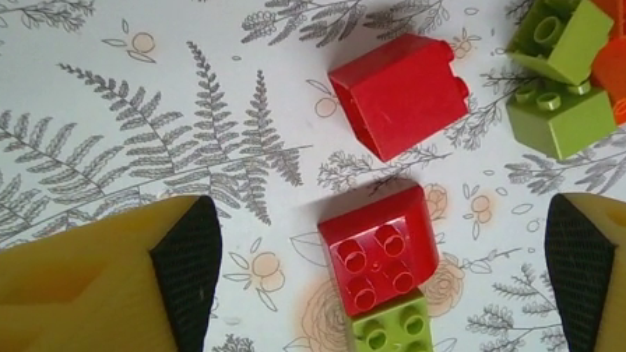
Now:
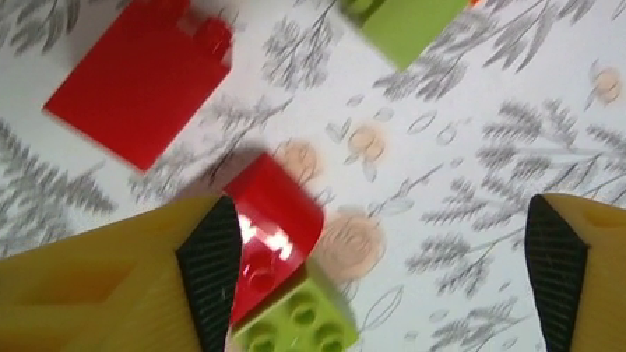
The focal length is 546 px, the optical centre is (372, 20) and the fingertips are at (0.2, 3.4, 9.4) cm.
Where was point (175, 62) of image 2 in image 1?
[441, 92]
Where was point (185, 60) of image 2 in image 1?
[444, 92]
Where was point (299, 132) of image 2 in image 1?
[444, 180]
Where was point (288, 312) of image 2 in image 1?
[401, 318]
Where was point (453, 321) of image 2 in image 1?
out of view
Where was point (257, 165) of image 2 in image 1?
[414, 192]
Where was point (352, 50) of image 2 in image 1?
[502, 135]
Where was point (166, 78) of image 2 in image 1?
[431, 101]
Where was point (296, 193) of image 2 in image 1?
[428, 226]
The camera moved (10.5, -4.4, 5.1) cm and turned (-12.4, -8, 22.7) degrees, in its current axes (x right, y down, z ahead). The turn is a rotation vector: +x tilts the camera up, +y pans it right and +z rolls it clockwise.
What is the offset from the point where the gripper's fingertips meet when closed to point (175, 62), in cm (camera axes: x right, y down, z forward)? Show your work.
Match in image 1: (441, 92)
Lens distortion: small
With the camera's turn undone = (441, 92) rotated by (12.4, 8, -22.7) degrees = (519, -72)
Disparity in x = 519 - 175 = 344 px
Pixels from centre = 519 - 372 = 147 px
Depth = (focal length × move right - pixels from centre × move ahead) / disparity = (546 × 10.5 - 147 × 5.1) / 344 = (5733 - 749.7) / 344 = 4983.3 / 344 = 14.5 cm
Right of the camera = (x - centre x) × depth / focal length = (175 - 372) × 14.5 / 546 = -5.2 cm
Down from the camera = (y - centre y) × depth / focal length = (62 - 20) × 14.5 / 546 = 1.1 cm
From the fingertips = (right, down, depth) - fingertips = (-5.2, 1.1, 14.5) - (0.2, 3.4, 9.4) = (-5.4, -2.3, 5.1) cm
Between the fingers? no
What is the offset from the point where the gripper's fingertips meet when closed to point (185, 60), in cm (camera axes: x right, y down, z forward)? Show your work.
Match in image 1: (444, 92)
Lens distortion: small
With the camera's turn undone = (444, 92) rotated by (12.4, 8, -22.7) degrees = (522, -73)
Disparity in x = 522 - 185 = 337 px
Pixels from centre = 522 - 372 = 150 px
Depth = (focal length × move right - pixels from centre × move ahead) / disparity = (546 × 10.5 - 150 × 5.1) / 337 = (5733 - 765) / 337 = 4968 / 337 = 14.7 cm
Right of the camera = (x - centre x) × depth / focal length = (185 - 372) × 14.7 / 546 = -5.0 cm
Down from the camera = (y - centre y) × depth / focal length = (60 - 20) × 14.7 / 546 = 1.1 cm
From the fingertips = (right, down, depth) - fingertips = (-5.0, 1.1, 14.7) - (0.2, 3.4, 9.4) = (-5.2, -2.3, 5.3) cm
Between the fingers? no
